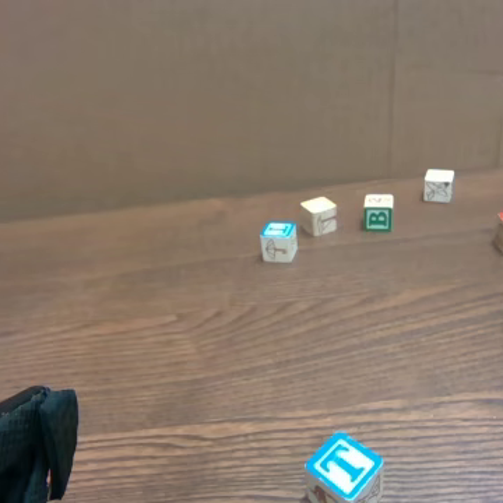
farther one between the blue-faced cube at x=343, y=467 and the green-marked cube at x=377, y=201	The green-marked cube.
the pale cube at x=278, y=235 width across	35 mm.
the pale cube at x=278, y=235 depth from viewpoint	450 mm.
